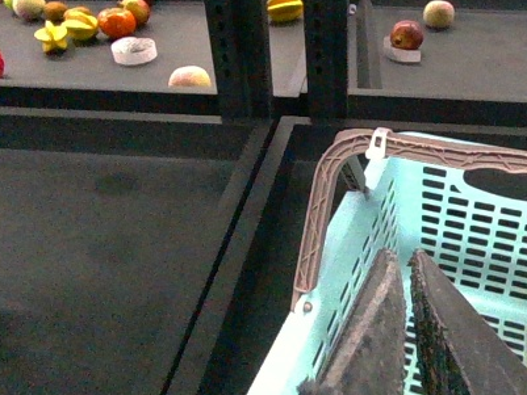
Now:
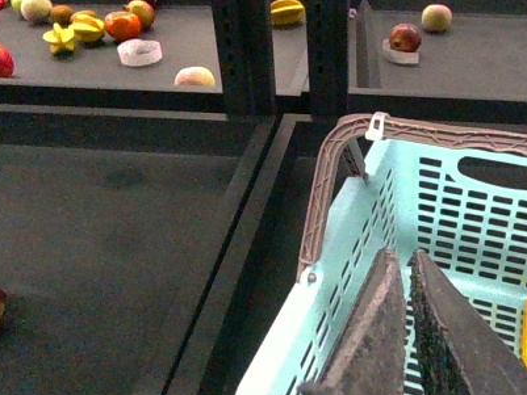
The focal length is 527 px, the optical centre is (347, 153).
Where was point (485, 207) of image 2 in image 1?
[492, 220]
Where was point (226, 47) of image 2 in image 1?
[221, 48]
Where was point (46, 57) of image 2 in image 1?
[38, 55]
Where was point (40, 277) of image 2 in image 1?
[25, 291]
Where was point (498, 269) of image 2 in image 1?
[505, 284]
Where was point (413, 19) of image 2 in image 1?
[415, 15]
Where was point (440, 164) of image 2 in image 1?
[445, 174]
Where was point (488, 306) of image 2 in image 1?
[495, 322]
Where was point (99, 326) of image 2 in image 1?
[86, 344]
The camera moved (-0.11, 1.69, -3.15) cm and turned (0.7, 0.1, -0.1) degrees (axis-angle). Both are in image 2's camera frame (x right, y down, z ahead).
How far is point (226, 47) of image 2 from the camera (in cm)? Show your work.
In image 1: (221, 48)
Lens distortion: small
With the camera's turn undone = (221, 48) rotated by (-0.7, -0.1, 0.1) degrees = (221, 54)
Parallax in y = 54 − 47 = 7 px, too small to triangulate
Depth by eye ≈ 82.0 cm
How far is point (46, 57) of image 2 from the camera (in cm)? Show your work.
In image 1: (38, 55)
Lens distortion: small
With the camera's turn undone = (38, 55) rotated by (-0.7, -0.1, 0.1) degrees = (38, 61)
Parallax in x = 38 − 46 = -8 px, too small to triangulate
Depth by eye ≈ 129.1 cm
